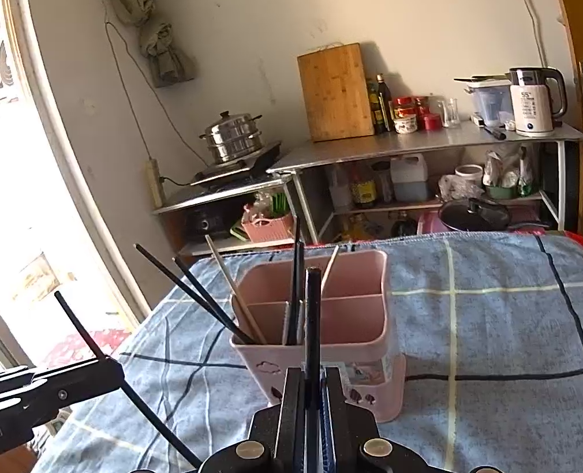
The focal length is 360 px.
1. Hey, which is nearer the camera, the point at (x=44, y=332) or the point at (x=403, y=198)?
The point at (x=403, y=198) is the nearer one.
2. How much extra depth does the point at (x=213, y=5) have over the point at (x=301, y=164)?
About 0.8 ft.
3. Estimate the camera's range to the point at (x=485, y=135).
3.6 ft from the camera.
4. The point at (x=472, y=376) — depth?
Somewhere near 1.0 ft.
